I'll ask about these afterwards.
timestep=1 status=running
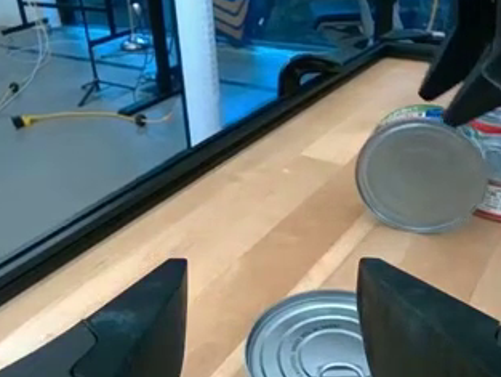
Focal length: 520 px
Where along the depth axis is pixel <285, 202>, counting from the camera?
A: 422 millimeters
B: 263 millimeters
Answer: A: 422 millimeters
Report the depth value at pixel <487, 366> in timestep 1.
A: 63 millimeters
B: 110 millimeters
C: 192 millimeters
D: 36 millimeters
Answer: A: 63 millimeters
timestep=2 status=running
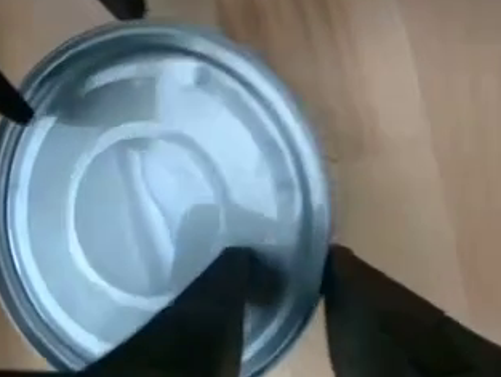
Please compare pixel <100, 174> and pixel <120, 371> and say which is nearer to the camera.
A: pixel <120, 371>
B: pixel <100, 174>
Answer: A: pixel <120, 371>
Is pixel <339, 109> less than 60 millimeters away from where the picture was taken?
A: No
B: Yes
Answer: A: No
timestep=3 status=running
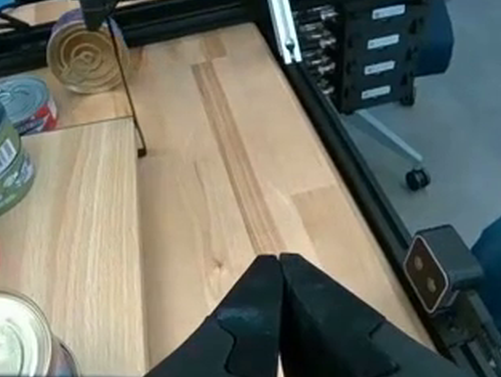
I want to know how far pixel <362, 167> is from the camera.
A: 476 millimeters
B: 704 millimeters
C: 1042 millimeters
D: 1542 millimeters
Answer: A: 476 millimeters
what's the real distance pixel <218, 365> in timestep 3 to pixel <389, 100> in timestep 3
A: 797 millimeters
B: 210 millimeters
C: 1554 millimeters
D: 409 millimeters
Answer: A: 797 millimeters
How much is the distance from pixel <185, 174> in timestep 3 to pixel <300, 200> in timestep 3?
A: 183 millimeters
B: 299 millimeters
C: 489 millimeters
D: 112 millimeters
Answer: D: 112 millimeters
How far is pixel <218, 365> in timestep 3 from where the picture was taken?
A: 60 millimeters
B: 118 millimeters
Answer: A: 60 millimeters
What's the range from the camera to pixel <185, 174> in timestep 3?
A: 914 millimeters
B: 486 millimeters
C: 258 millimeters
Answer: B: 486 millimeters
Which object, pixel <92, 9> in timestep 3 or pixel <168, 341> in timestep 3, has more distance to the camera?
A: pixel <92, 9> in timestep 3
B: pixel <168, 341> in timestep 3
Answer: A: pixel <92, 9> in timestep 3
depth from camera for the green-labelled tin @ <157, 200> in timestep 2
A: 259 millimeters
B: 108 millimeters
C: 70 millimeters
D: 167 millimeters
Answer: B: 108 millimeters
